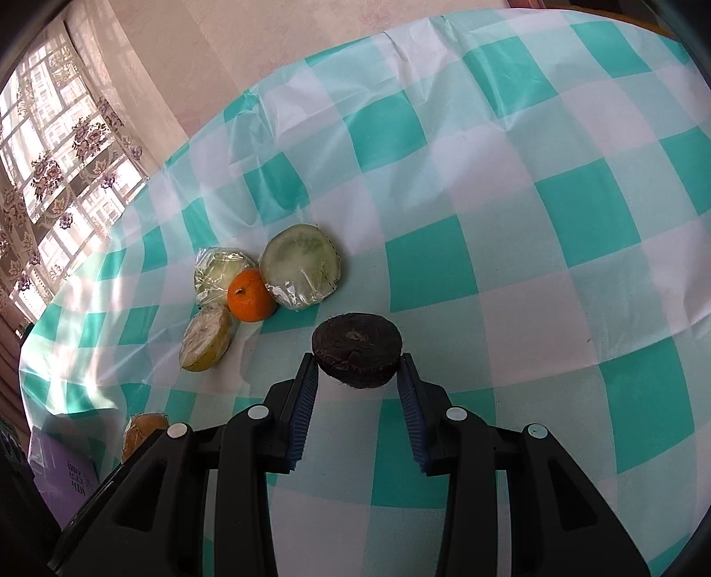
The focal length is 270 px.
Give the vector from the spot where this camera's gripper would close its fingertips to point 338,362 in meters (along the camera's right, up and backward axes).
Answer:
(-0.009, 0.008, 0.016)

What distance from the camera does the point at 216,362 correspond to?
0.208 meters

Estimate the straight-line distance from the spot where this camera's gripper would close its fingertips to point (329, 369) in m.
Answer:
0.020

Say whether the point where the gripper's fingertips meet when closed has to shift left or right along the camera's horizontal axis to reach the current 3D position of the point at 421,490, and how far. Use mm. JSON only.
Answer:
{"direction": "right", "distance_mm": 28}

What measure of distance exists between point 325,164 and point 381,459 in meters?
0.215

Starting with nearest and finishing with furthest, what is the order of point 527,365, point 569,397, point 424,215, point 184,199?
point 569,397 < point 527,365 < point 424,215 < point 184,199

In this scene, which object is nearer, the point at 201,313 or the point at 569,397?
the point at 569,397

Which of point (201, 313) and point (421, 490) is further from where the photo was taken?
point (201, 313)

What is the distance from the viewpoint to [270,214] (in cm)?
25.0

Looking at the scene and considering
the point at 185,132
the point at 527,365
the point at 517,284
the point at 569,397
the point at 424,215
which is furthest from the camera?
the point at 185,132

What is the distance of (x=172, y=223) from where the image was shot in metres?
0.280

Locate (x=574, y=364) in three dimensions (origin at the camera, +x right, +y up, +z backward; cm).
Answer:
(10.6, -3.4, -9.9)

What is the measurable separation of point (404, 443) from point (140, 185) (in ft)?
4.911

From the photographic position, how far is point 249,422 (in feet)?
0.235

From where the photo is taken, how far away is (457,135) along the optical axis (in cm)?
16.4

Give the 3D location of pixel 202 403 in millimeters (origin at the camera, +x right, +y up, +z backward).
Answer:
(-134, -95, -196)

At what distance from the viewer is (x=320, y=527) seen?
0.100 m

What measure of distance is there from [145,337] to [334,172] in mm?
280

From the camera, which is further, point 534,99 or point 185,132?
point 185,132

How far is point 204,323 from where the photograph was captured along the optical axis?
0.714 ft

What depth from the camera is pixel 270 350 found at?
0.666ft

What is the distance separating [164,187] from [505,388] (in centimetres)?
39.2

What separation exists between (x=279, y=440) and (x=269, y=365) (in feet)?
0.425

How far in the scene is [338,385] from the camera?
15.6 centimetres

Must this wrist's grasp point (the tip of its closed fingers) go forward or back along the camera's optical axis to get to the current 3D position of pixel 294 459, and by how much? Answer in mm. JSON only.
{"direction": "back", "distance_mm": 59}

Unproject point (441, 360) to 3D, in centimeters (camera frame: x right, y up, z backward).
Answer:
(4.5, -3.5, -13.8)

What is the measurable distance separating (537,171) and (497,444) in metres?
0.160
